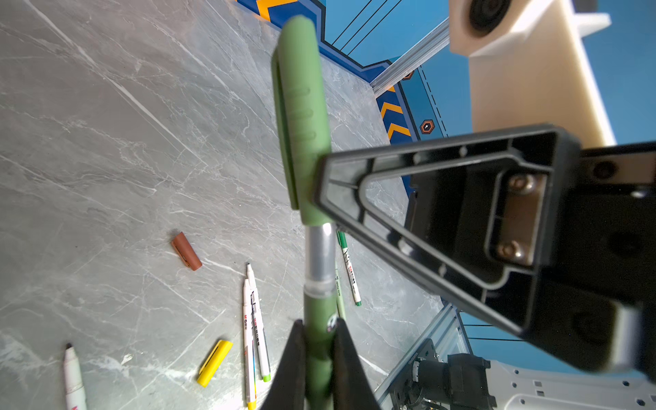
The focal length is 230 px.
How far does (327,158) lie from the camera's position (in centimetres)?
6.7

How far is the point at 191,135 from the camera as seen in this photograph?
305 mm

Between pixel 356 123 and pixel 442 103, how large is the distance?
12.02 inches

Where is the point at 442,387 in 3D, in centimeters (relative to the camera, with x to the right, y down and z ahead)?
(22.2, 31.6, 41.6)

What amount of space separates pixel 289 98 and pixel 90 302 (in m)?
0.255

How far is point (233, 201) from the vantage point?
31.8 cm

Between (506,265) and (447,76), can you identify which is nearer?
(506,265)

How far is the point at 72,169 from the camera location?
21.7 centimetres

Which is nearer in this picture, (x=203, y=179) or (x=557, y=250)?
(x=557, y=250)

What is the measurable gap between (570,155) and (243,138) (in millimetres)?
359

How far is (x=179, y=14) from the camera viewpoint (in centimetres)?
35.0

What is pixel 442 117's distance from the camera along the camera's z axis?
721 millimetres

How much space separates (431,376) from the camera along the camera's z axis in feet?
1.430

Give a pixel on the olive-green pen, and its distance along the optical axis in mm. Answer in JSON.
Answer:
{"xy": [318, 306], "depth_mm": 79}

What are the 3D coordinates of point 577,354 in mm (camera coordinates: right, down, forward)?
(71, 40, 63)

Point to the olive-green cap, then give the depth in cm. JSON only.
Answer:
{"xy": [301, 117], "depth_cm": 6.8}

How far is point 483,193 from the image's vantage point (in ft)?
0.273

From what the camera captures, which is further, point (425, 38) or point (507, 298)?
point (425, 38)

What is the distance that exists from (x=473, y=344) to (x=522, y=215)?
2.699 feet
